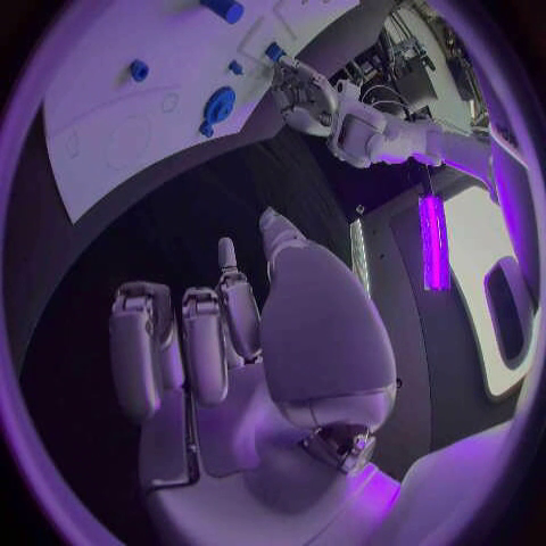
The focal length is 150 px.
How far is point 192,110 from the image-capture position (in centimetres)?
15.9

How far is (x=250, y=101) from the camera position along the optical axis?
0.251 meters

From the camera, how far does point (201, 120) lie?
0.192m

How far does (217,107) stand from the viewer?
18.0 cm

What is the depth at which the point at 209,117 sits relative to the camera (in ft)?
0.614

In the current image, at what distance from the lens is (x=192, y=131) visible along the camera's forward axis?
0.198 meters

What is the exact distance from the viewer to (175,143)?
0.615 feet
